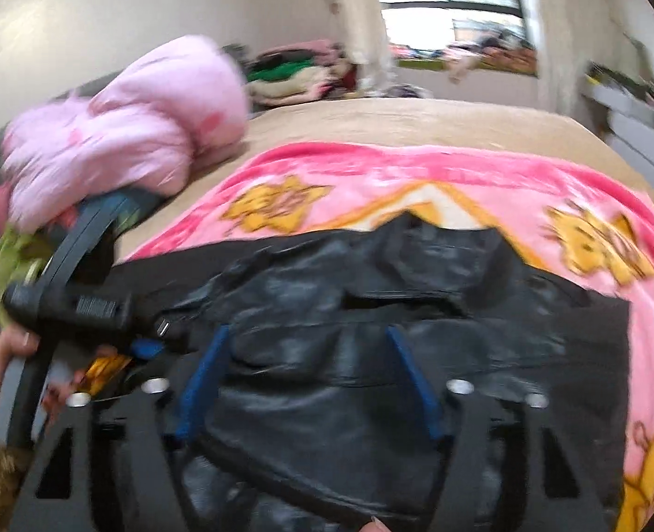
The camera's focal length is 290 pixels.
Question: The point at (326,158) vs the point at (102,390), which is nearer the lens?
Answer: the point at (102,390)

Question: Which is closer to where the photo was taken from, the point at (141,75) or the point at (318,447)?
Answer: It's the point at (318,447).

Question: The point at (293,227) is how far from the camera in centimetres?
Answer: About 43.8 cm from the camera.

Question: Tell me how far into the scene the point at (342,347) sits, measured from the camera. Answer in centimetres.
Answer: Approximately 24.9 cm.

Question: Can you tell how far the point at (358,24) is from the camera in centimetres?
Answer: Somewhere near 180.9 cm.

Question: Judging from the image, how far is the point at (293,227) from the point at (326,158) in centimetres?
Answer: About 30.0 cm.

